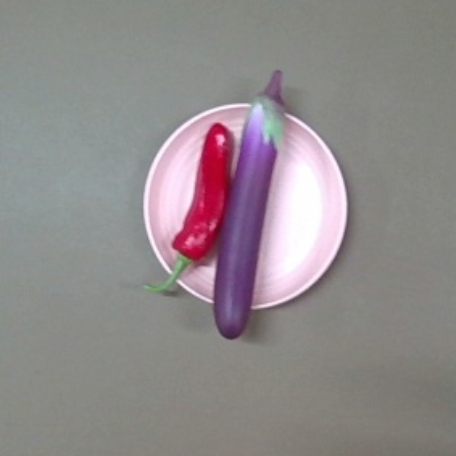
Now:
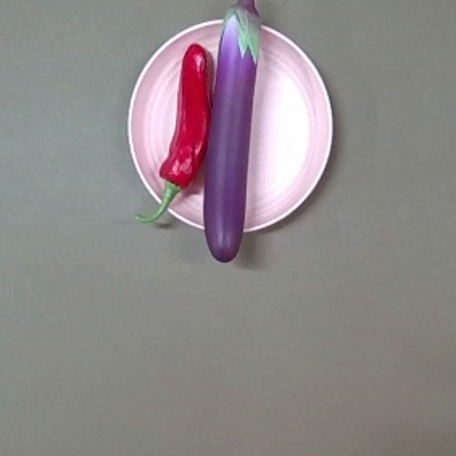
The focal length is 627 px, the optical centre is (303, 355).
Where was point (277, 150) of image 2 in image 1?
[290, 231]
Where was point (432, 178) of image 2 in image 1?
[437, 270]
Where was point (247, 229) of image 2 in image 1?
[254, 306]
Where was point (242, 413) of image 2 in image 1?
out of view
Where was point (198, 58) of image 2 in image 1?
[221, 138]
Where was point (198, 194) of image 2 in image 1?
[209, 267]
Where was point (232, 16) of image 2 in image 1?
[259, 105]
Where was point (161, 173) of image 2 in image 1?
[174, 244]
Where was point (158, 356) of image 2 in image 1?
[154, 421]
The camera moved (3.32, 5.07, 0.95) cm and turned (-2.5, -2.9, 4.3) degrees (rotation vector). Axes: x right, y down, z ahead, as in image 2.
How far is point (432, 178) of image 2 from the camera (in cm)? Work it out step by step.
In image 1: (437, 270)
Lens distortion: small
With the camera's turn undone = (437, 270) rotated by (2.5, 2.9, -4.3) degrees = (464, 230)
Disparity in y = 230 - 178 = 52 px
Pixels from centre = 230 - 355 = -125 px
Depth = (focal length · move down - pixels from centre · move ahead) / disparity = (627 · 5.07 - (-125) · 0.95) / 52 = (3178.89 - (-118.75)) / 52 = 3297.64 / 52 = 63.4 cm
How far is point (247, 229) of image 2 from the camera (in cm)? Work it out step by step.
In image 1: (254, 306)
Lens distortion: small
With the camera's turn undone = (254, 306) rotated by (2.5, 2.9, -4.3) degrees = (281, 281)
Disparity in y = 281 - 229 = 52 px
Pixels from centre = 281 - 355 = -74 px
Depth = (focal length · move down - pixels from centre · move ahead) / disparity = (627 · 5.07 - (-74) · 0.95) / 52 = (3178.89 - (-70.3)) / 52 = 3249.19 / 52 = 62.5 cm
